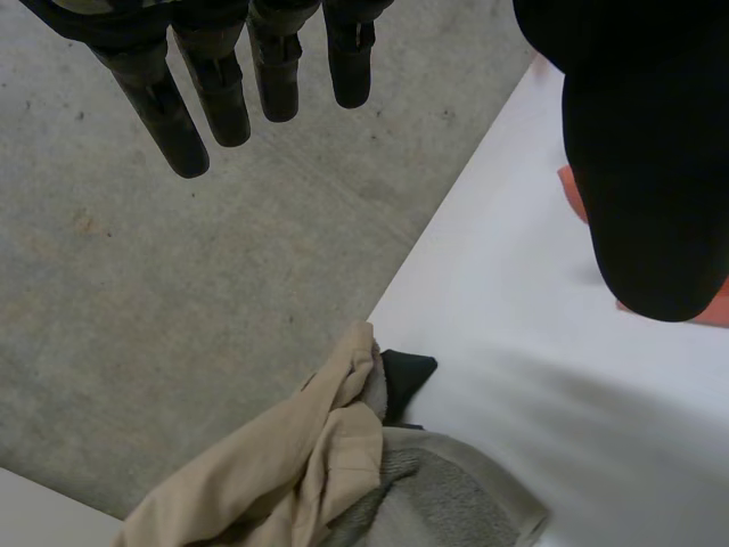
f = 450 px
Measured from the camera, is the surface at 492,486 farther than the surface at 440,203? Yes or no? No.
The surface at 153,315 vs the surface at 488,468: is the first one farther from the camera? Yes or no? Yes.
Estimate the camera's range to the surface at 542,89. 64.8 cm.
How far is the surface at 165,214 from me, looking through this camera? 62.4 cm.
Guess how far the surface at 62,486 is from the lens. 60.2 cm.
